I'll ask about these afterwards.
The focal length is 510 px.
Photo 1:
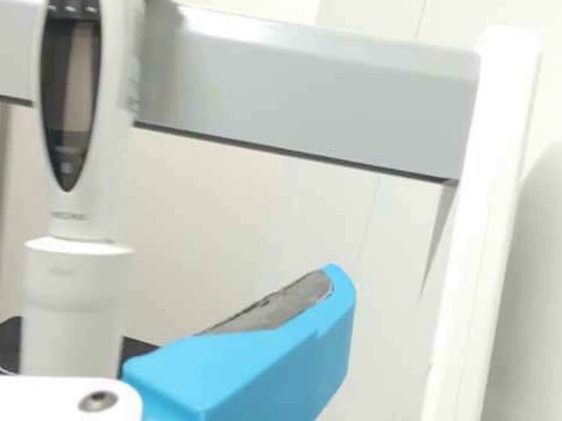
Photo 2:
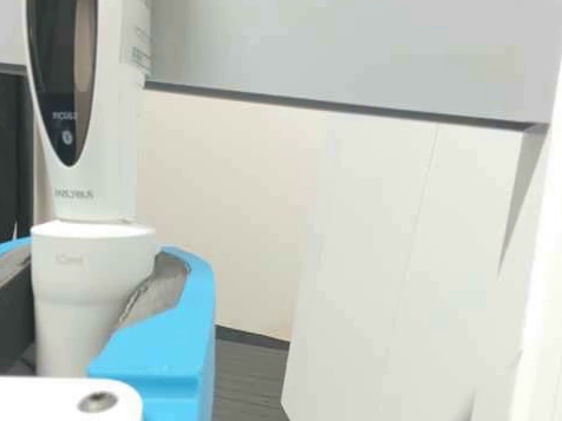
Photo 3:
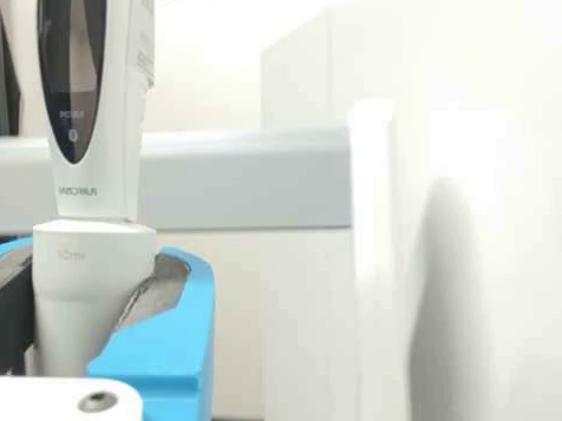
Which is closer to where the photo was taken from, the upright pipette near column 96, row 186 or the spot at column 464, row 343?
The upright pipette near column 96, row 186.
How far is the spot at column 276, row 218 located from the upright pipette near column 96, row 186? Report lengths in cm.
14.3 centimeters.
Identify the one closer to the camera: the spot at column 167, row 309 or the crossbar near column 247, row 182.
The spot at column 167, row 309.
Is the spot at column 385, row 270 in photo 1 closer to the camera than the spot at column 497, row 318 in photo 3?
No.
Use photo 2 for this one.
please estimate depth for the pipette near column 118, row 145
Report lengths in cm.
11.3 centimeters.
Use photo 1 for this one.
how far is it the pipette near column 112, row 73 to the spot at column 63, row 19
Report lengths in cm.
2.4 centimeters.
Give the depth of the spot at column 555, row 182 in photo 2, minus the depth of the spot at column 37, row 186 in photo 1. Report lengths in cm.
-99.8 centimeters.
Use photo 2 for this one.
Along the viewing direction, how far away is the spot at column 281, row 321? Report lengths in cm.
110.0 centimeters.
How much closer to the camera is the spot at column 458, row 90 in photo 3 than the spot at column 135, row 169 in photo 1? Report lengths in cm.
83.0 centimeters.
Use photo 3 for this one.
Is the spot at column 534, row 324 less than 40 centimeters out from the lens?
Yes.
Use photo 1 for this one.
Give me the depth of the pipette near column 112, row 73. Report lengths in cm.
18.1 centimeters.
